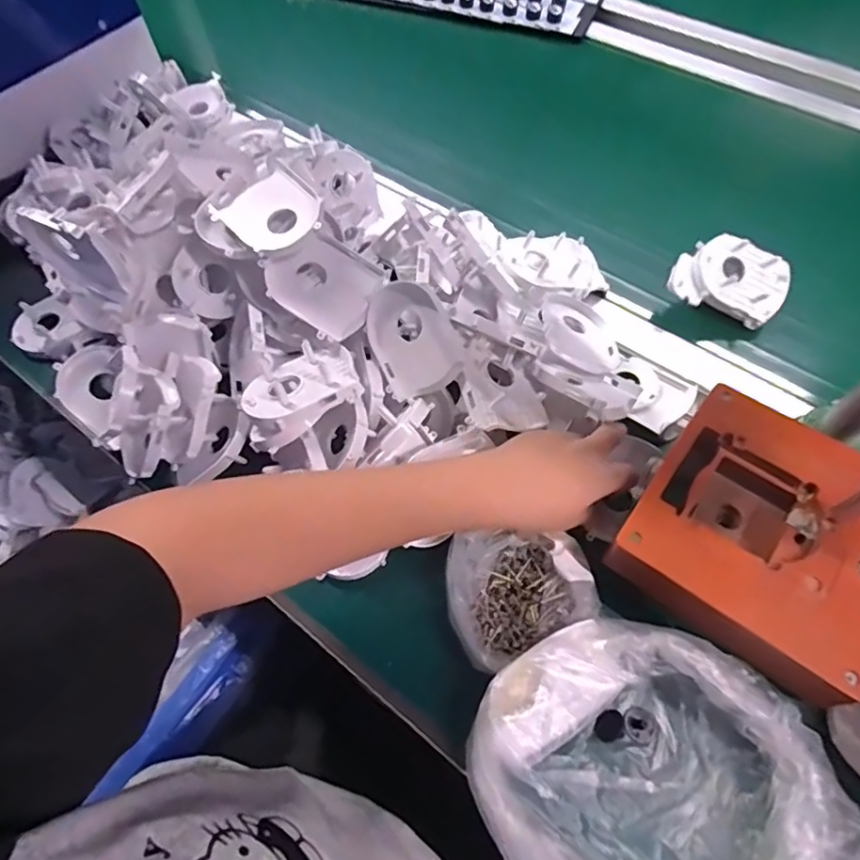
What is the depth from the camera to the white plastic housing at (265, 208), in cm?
43.2
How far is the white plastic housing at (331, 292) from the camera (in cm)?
43.3
